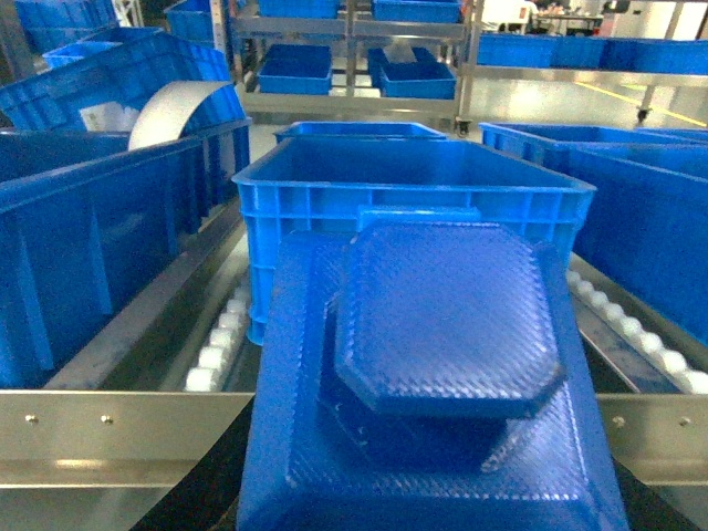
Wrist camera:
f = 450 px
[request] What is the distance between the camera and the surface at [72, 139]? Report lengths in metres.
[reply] The surface at [72, 139] sits about 0.691 m away.
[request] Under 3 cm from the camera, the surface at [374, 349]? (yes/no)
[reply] No.
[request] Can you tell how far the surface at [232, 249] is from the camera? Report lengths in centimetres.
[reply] The camera is 76.2 cm from the surface at [232, 249].
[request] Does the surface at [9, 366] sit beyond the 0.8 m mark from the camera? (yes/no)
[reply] No.
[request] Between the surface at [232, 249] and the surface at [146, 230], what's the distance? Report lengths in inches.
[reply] Straight line: 8.6 in.
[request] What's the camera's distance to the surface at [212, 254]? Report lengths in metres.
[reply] The surface at [212, 254] sits about 0.641 m away.
